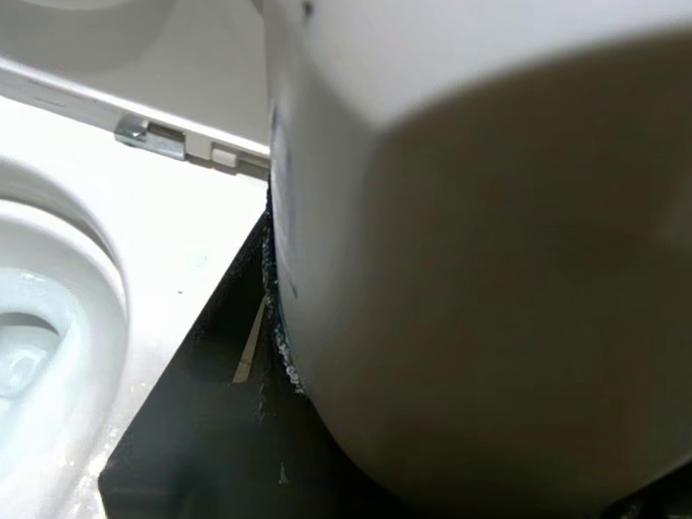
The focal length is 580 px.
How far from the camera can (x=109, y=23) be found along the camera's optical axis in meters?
0.370

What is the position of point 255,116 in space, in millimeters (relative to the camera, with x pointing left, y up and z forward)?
(65, 103, 412)

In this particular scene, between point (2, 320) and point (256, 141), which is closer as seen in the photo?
point (256, 141)

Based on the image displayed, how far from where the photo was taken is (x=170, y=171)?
45.5 cm

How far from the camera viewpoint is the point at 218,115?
417 mm

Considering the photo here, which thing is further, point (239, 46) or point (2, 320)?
point (2, 320)

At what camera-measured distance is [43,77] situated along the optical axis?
0.420 metres

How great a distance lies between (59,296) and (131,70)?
25.0cm

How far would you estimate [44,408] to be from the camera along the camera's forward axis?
504 millimetres

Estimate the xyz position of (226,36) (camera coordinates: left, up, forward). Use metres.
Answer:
(0.075, 0.141, 0.361)

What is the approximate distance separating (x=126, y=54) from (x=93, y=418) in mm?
276

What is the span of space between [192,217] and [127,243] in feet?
0.165

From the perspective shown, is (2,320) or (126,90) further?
(2,320)

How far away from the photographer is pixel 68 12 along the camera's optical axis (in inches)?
14.50

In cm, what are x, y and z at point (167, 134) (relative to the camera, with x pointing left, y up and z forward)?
(13.6, 9.6, 44.2)

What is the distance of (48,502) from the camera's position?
1.401 ft

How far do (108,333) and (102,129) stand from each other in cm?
16.6

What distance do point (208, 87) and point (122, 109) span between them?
7.8cm

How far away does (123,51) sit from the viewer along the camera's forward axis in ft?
1.271

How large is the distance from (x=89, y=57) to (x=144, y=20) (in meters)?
0.062

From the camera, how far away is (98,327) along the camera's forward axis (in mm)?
493
